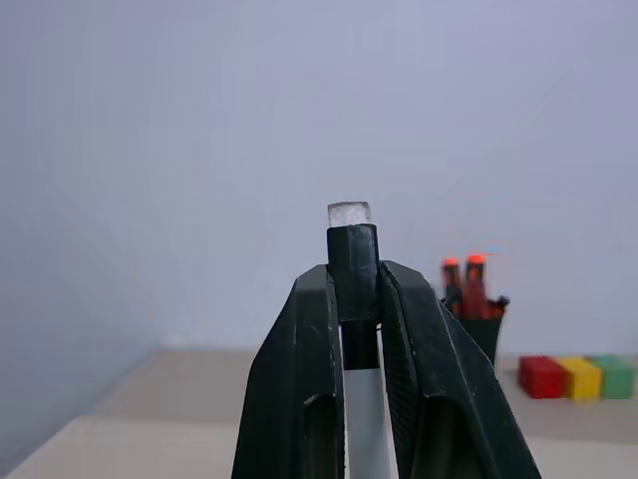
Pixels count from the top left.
How far away from the viewer does the spot at (360, 298) sit?
Options: 9.5 cm | 20.6 cm | 2.0 cm | 4.3 cm
Answer:
9.5 cm
is the camera less than 38 cm away from the spot at (342, 177)
Options: No | Yes
Answer:
No
Looking at this photo, what's the depth of the spot at (469, 285)?
Options: 28.6 cm | 48.5 cm | 16.9 cm | 82.1 cm
Answer:
48.5 cm
I need the actual distance from the spot at (339, 277) to the spot at (360, 298), not the on-screen one.
Answer:
0.7 cm.
Which is the more distant of the spot at (341, 307) and the spot at (291, 364)?
Options: the spot at (291, 364) | the spot at (341, 307)
Answer:
the spot at (341, 307)
How far back from the lens is the spot at (339, 277)?
Options: 14.3 cm | 21.3 cm | 6.4 cm | 9.6 cm
Answer:
9.6 cm
How far apart are the spot at (341, 307) and the spot at (291, 364) in real space, point to point?
Options: 7.0 cm | 10.4 cm | 3.2 cm | 4.8 cm
Answer:
3.2 cm
the camera and the spot at (499, 311) less than 20 cm apart?
Options: No | Yes
Answer:
No
